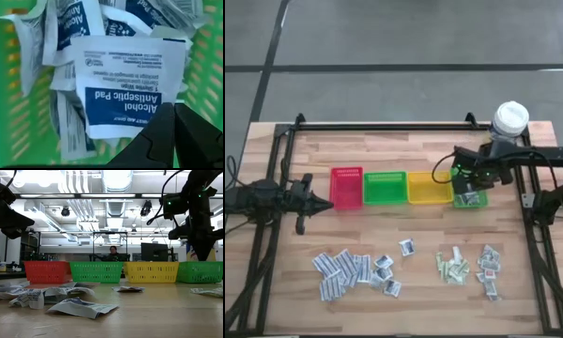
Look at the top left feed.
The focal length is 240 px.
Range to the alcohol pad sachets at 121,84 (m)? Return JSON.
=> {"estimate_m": 0.114}
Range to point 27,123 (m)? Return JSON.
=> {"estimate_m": 0.147}
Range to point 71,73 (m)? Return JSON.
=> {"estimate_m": 0.123}
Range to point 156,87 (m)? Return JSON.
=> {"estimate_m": 0.109}
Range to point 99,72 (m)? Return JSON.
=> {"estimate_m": 0.115}
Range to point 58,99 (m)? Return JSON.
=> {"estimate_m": 0.135}
